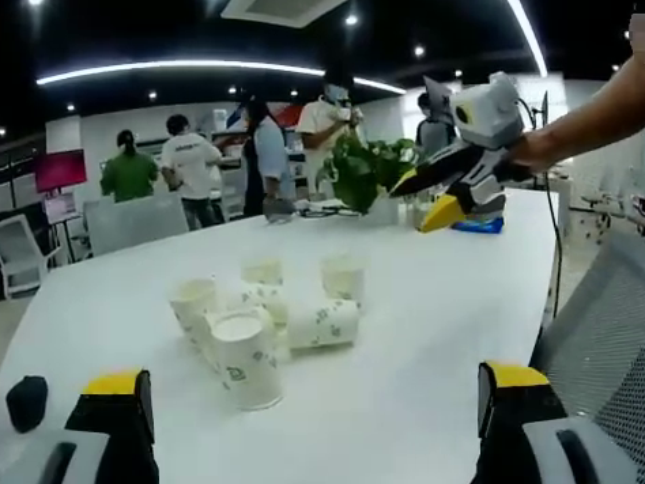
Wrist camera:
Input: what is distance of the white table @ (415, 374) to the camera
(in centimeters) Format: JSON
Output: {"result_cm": 29}
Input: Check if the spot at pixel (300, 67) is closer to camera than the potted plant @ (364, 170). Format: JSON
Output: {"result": false}
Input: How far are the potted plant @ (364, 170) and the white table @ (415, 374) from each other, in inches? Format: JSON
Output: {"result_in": 26}
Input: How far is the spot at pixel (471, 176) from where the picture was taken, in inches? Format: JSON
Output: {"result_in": 11}
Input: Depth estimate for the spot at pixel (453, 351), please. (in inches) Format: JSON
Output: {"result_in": 12}
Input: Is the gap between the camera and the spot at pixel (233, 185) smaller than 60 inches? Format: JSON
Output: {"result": false}
